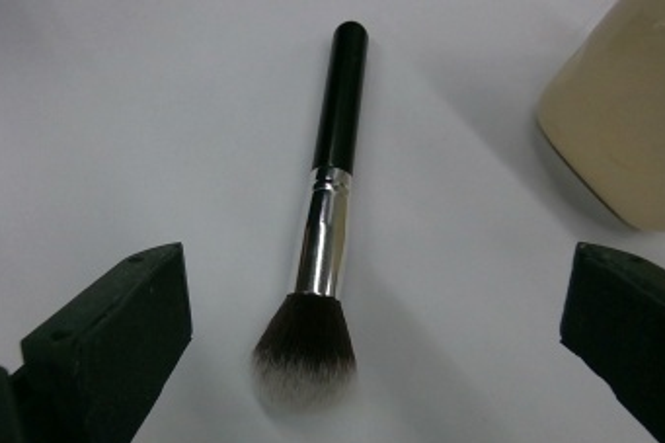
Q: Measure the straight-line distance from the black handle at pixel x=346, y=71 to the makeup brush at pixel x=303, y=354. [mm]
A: around 118 mm
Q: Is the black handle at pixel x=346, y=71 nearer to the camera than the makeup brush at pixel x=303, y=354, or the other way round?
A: the makeup brush
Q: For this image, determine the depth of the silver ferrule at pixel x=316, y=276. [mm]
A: around 148 mm
